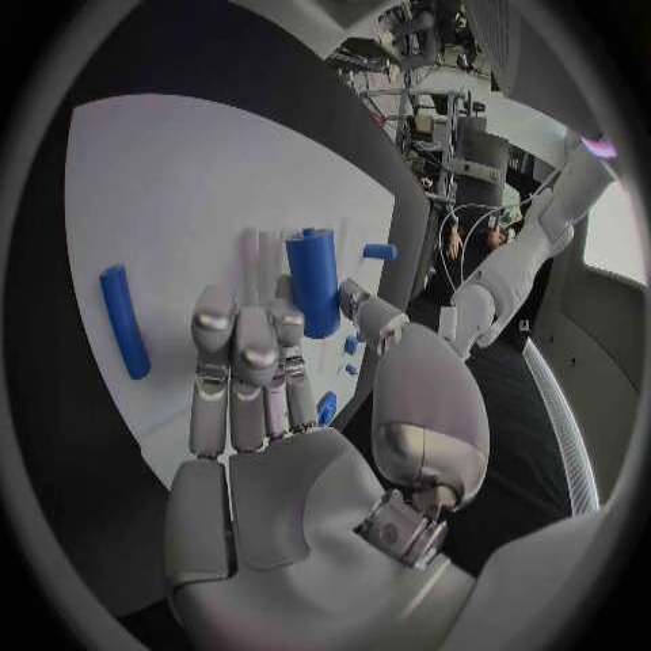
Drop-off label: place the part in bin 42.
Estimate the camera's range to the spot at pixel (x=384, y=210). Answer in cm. 26.6
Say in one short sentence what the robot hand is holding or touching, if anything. The hand has a thick blue cylinder between its thumb and fingers.
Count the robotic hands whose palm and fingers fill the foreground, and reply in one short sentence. There is one robotic hand in the foreground.
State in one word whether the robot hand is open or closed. Open
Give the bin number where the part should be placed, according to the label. Bin 42
